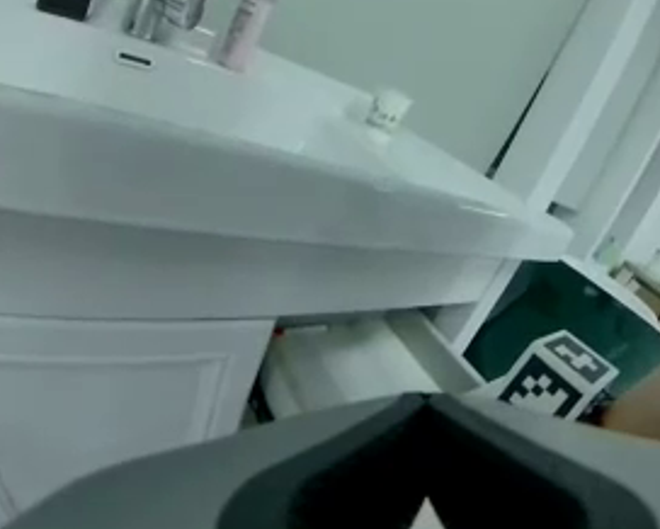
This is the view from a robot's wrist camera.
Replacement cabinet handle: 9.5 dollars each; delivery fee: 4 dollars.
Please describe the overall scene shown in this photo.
The photo shows a tilted view of a white washbasin with a faucet, set above a white cabinet. Several small items rest on the basin's rim, and dark gripper parts occupy the bottom of the view. A cube with black-and-white marker patterns is visible at the lower right.
What's the depth to the spot at pixel (593, 202) (millimetres)?
roughly 1858 millimetres
Give me the range from the camera to the spot at pixel (481, 112). Report lengths in millimetres.
roughly 1177 millimetres
How far back from the lens is the spot @ (360, 367) (millimetres)?
roughly 453 millimetres
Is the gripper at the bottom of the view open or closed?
It is not clear from this view.
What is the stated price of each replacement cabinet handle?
9.5 dollars
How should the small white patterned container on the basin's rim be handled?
Grasp it gently and keep it upright.
